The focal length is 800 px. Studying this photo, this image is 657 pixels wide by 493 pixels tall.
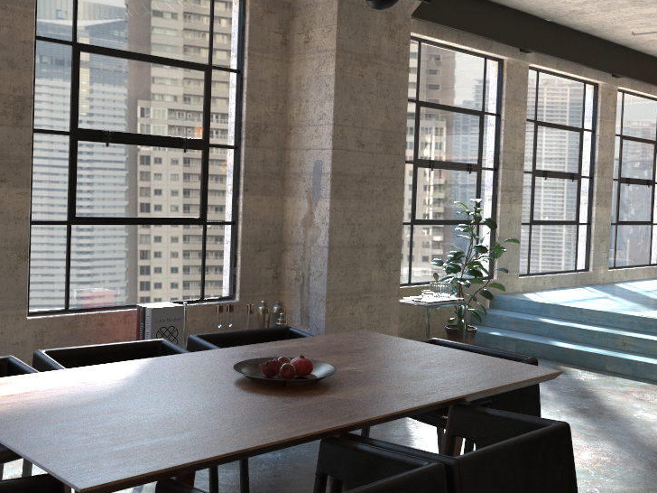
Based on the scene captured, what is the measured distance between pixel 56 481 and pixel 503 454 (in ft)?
4.58

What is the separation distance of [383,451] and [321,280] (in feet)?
13.1

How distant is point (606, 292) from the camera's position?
9.91 meters

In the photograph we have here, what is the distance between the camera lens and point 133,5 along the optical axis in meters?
5.85

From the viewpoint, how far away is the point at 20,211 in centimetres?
532

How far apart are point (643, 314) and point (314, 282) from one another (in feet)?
11.5

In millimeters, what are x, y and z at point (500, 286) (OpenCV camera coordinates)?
(1674, 389, 7797)

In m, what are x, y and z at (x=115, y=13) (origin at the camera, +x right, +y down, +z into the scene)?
(-1.54, -1.69, 5.75)

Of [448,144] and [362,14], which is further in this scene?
[448,144]

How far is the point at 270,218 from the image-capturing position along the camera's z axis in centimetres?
682

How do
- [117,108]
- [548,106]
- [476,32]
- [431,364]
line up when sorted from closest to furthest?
1. [431,364]
2. [117,108]
3. [476,32]
4. [548,106]

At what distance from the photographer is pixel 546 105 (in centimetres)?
984

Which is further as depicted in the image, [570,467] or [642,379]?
[642,379]

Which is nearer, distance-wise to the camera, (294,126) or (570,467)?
(570,467)

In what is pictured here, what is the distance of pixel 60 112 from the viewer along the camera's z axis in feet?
18.1

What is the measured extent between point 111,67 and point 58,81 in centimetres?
43

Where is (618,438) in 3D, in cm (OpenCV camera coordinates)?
(192, 127, 532)

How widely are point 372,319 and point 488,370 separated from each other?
129 inches

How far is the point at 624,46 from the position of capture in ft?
34.6

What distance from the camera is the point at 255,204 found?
6.70 m

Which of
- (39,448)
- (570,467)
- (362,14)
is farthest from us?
(362,14)

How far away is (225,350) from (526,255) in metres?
6.55

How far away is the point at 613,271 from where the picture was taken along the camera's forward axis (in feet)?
36.8
